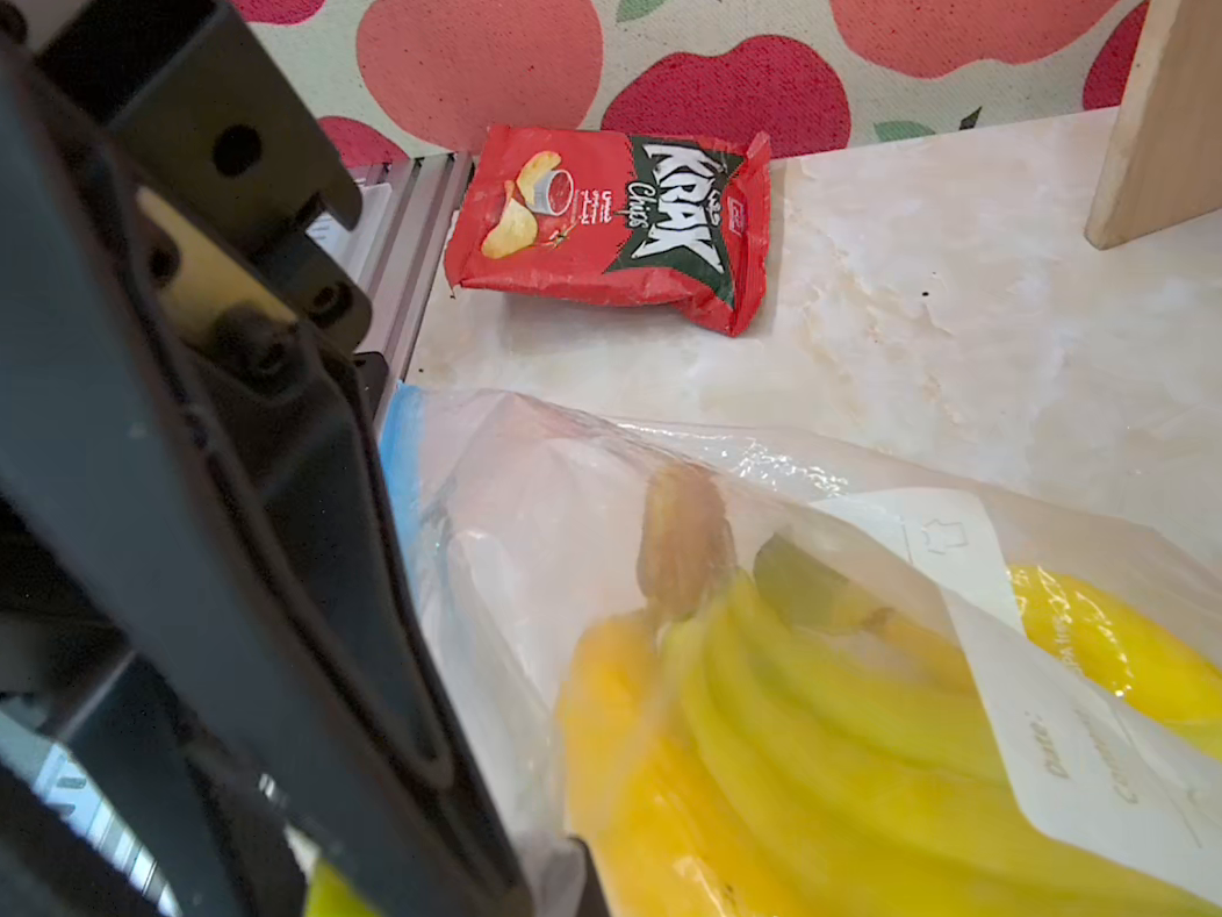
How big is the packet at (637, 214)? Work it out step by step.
Physical size ≈ 19.0 cm
Edges: (470, 185), (768, 238)
Size in pixels = sqrt((768 - 470)^2 + (238 - 185)^2) = 303 px
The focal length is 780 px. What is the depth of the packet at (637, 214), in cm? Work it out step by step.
Depth = focal length * physical size / size in pixels = 780 * 19.0 / 303 = 48.9 cm
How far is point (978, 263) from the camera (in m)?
0.428
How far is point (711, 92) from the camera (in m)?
0.573
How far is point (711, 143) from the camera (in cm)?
51.0
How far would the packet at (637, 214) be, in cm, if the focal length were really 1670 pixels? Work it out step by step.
Depth = focal length * physical size / size in pixels = 1670 * 19.0 / 303 = 104.7 cm
